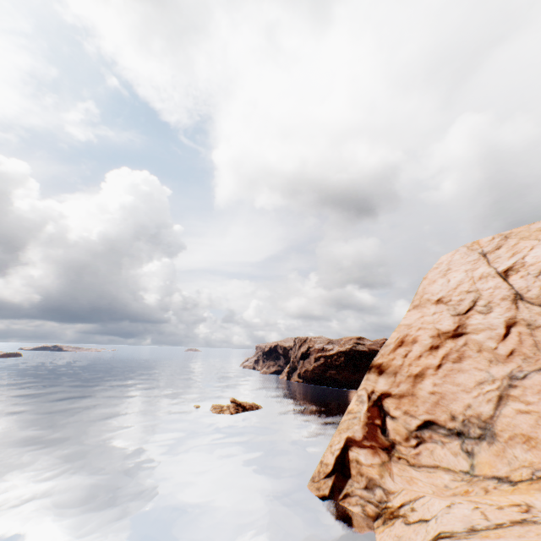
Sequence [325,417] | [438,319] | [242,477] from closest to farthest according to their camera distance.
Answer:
1. [242,477]
2. [438,319]
3. [325,417]

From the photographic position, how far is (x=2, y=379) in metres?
78.7

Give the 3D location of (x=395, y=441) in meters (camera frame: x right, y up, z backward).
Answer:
(13.31, -18.27, -28.88)

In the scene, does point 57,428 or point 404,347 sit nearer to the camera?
point 404,347

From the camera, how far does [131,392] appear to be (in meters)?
65.9

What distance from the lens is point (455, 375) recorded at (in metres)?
28.2

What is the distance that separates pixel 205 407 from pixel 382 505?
4007 cm

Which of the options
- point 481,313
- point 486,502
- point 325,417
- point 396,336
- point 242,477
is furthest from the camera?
point 325,417

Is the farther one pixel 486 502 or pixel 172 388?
pixel 172 388

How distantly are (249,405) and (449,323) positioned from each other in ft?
129

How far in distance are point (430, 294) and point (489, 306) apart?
23.7 feet

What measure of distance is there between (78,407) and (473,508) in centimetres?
6117

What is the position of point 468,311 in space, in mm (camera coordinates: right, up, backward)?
(22843, -4724, -31172)

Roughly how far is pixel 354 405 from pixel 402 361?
8.00m

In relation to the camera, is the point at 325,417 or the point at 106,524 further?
the point at 325,417

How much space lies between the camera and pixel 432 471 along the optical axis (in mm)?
24547

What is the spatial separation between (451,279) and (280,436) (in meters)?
32.1

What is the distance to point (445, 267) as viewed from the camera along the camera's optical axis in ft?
122

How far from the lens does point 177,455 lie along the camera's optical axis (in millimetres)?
31641

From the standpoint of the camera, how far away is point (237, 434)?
39344 millimetres

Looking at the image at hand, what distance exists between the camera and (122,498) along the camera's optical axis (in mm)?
22953

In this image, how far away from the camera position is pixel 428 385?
29.6 m

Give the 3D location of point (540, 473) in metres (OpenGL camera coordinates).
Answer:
(18.88, -14.21, -18.91)
